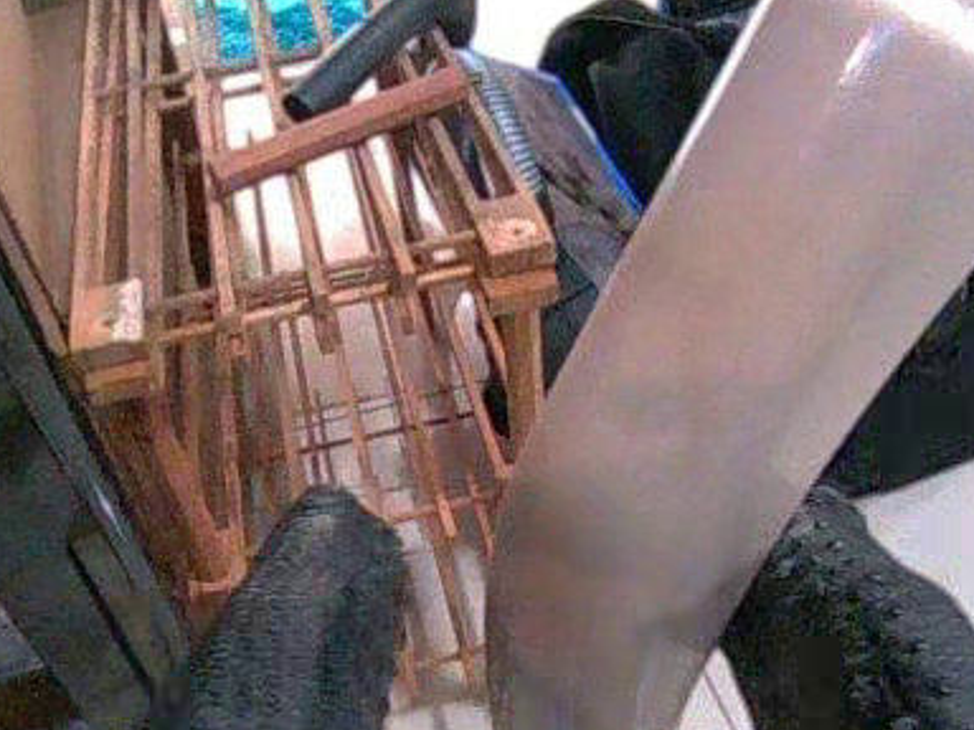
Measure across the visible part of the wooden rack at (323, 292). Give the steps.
Actual span ≈ 24.3 cm
Opposite edges: (74, 278), (540, 305)
Apparent span = √((540 - 74)² + (305 - 278)²) = 467 px
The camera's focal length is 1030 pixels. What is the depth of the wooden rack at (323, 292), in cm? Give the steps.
Depth = focal length · actual span / apparent span = 1030 · 24.3 / 467 = 53.6 cm
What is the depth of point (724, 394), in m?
0.074
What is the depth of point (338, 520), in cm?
8.4
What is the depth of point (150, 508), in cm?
57.1
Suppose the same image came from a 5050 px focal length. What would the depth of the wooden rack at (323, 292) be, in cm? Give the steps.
Depth = focal length · actual span / apparent span = 5050 · 24.3 / 467 = 262.8 cm
